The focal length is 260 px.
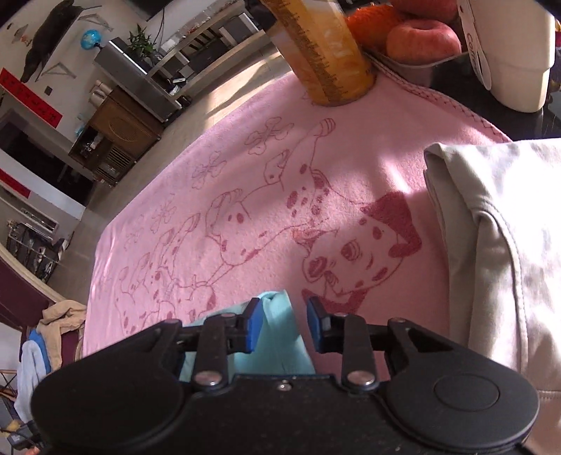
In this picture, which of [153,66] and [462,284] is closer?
[462,284]

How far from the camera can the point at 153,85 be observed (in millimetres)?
1670

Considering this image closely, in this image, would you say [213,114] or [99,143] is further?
[99,143]

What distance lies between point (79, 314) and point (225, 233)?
17.65 inches

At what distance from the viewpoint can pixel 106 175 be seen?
2.102 metres

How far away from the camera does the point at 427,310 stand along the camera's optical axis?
0.141 metres

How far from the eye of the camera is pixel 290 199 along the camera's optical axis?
0.246 meters

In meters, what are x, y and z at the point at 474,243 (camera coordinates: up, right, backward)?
(-0.001, 0.088, -0.099)

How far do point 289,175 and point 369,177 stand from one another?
0.088 meters

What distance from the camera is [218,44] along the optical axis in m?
1.591

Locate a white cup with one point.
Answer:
[515,52]

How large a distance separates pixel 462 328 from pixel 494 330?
0.74 inches

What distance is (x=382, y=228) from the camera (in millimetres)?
183

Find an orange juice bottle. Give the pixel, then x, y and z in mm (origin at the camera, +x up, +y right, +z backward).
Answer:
(325,52), at (193, 41, -213)

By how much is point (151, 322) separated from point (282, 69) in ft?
5.091

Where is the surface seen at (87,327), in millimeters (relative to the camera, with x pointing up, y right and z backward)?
(-176, -405, -397)

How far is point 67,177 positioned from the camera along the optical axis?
302.7 cm

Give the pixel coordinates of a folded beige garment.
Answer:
(497, 228)

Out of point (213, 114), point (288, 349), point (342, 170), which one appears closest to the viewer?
point (288, 349)

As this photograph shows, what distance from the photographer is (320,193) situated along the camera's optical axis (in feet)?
0.754
